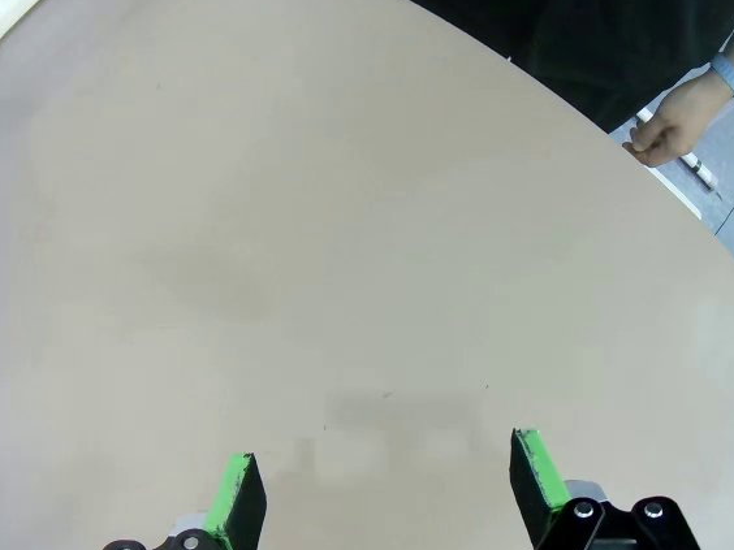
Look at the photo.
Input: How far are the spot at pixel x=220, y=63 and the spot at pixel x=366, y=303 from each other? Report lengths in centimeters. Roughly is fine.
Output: 20 cm.
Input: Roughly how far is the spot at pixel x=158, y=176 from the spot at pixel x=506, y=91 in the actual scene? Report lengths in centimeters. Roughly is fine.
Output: 24 cm.
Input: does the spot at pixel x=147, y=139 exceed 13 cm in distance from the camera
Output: Yes.
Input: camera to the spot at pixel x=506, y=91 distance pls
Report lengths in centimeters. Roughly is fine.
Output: 30 cm.
